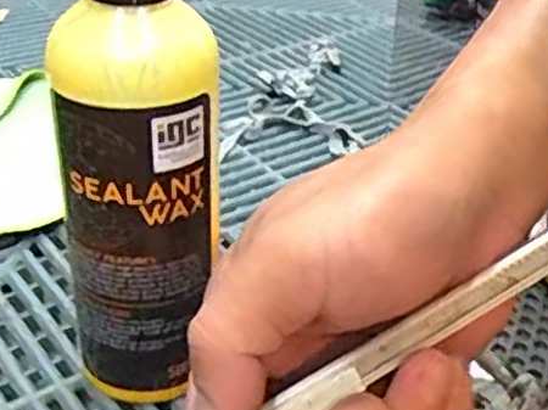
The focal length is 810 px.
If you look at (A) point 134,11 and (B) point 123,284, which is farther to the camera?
(B) point 123,284

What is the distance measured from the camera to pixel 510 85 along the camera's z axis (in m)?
0.240

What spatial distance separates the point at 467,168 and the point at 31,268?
0.302 metres

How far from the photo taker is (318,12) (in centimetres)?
81.2

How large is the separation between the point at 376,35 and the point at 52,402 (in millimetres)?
511

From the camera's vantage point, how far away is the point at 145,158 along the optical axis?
0.992 feet

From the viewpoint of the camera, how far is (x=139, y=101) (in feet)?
0.952

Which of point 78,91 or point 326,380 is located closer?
point 326,380

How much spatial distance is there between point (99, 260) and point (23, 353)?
10.5 cm

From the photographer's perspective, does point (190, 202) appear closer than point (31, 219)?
Yes

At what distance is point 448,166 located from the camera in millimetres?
224

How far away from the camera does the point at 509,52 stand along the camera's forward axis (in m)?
0.247

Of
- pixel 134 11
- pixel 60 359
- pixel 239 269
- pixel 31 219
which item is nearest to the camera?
pixel 239 269

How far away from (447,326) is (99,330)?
169mm

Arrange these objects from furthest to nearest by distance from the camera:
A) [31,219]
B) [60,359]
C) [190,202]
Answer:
[31,219]
[60,359]
[190,202]

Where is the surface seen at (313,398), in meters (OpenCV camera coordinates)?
(0.011, 0.055, 0.230)

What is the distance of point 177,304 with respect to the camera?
34.5 cm

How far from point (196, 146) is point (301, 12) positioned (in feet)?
1.730

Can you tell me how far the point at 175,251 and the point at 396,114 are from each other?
0.344 meters

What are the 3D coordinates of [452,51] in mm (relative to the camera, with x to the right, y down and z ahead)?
(166, -143, 747)

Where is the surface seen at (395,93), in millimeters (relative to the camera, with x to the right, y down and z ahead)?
(99, -92, 660)

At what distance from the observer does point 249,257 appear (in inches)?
8.52

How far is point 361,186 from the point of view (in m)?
0.218
